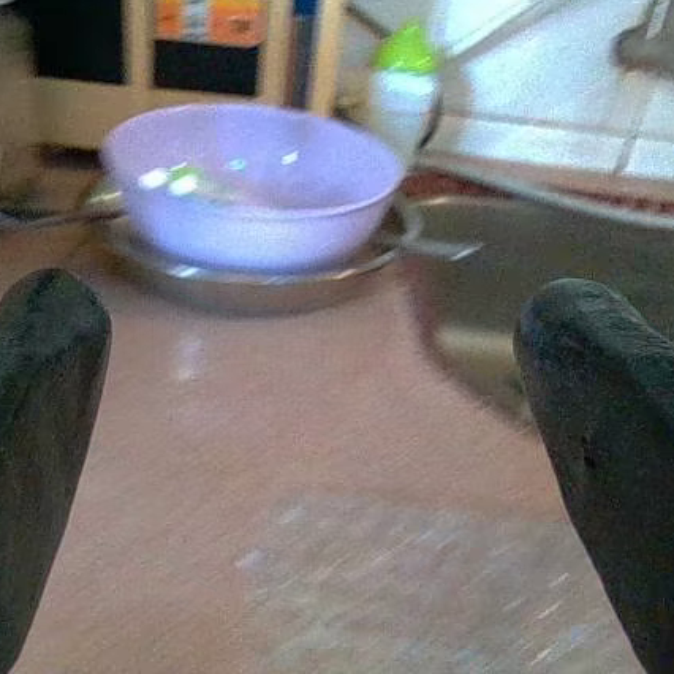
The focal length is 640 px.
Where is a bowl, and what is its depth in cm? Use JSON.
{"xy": [250, 184], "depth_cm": 34.7}
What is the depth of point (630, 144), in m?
0.574
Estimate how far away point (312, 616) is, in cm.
17.2
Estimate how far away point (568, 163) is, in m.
0.581
